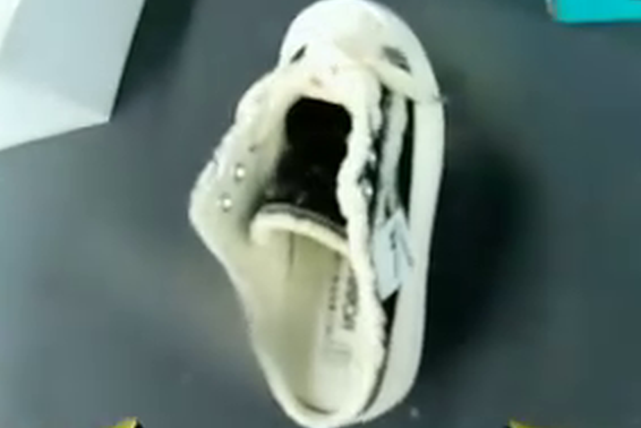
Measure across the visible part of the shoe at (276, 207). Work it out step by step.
True size ≈ 12.9 cm
Edges: (191, 198), (432, 225)
Size in pixels = √((432 - 191)² + (225 - 198)²) = 243 px
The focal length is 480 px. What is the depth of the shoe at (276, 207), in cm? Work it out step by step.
Depth = focal length × true size / size in pixels = 480 × 12.9 / 243 = 25.5 cm
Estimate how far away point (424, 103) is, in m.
0.252
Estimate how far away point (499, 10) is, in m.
0.272
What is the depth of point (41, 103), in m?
0.374
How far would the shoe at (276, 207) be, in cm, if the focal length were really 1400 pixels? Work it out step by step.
Depth = focal length × true size / size in pixels = 1400 × 12.9 / 243 = 74.3 cm
